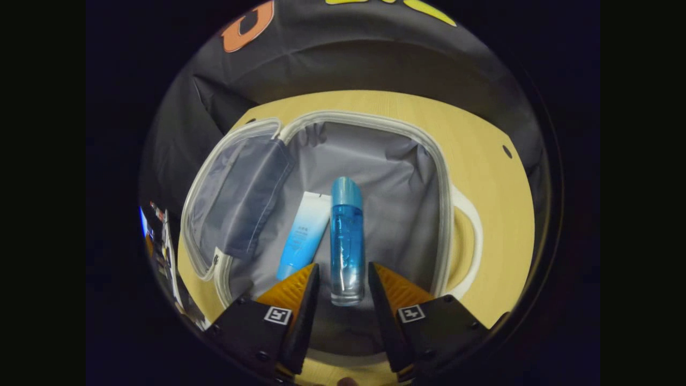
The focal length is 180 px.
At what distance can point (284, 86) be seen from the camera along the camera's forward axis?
0.466m

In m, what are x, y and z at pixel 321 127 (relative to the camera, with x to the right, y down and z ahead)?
(-0.034, -0.118, 0.235)

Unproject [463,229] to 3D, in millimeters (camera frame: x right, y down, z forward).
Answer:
(161, 51, 183)

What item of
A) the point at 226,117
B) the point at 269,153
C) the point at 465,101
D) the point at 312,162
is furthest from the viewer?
the point at 226,117

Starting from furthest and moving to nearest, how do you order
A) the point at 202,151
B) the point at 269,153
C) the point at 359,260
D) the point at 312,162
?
1. the point at 202,151
2. the point at 312,162
3. the point at 269,153
4. the point at 359,260

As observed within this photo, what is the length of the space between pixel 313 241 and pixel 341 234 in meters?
0.047

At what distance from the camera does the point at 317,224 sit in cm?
18.5

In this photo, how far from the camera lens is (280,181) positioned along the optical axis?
0.219 m

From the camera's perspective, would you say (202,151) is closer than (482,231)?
No

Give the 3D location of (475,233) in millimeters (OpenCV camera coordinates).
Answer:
(145, 46, 141)

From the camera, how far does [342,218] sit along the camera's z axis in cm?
15.3

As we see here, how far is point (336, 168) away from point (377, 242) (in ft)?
0.421

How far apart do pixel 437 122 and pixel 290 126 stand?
292 millimetres

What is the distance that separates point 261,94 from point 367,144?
23.74 inches

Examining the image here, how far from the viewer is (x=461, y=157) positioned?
236mm

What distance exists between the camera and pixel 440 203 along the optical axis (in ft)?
0.461

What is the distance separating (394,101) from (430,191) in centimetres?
32.7

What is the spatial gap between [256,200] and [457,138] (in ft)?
1.183

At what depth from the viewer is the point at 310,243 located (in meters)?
0.175

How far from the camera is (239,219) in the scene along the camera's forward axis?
0.541 ft

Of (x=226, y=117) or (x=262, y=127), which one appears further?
(x=226, y=117)

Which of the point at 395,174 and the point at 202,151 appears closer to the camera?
the point at 395,174

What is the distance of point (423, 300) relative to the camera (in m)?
0.074
